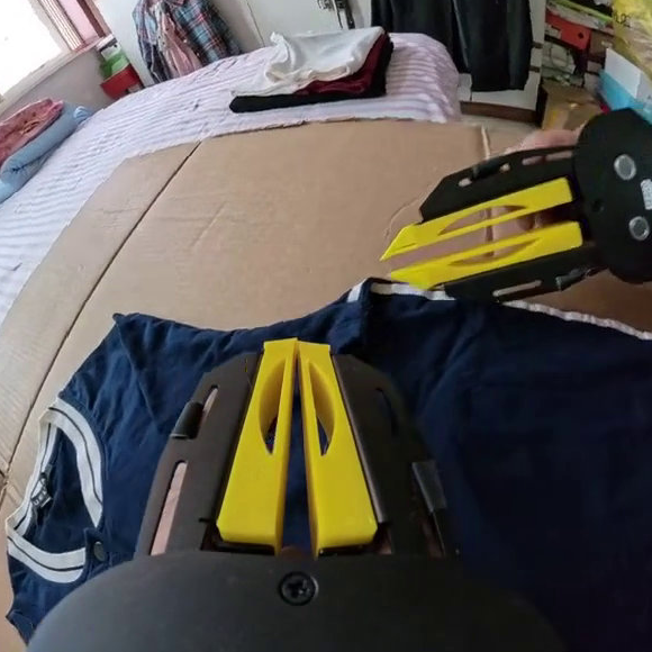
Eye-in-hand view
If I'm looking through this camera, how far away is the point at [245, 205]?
About 49.8 centimetres.
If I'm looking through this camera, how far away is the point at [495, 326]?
About 30.0 centimetres.
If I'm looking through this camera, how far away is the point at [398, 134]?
About 51.7 centimetres.
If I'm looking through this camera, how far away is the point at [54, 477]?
About 29.5 centimetres.
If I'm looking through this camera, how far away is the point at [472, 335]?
About 30.0 centimetres.
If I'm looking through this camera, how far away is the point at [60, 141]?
About 136.7 centimetres.
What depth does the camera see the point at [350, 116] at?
About 57.0 centimetres.
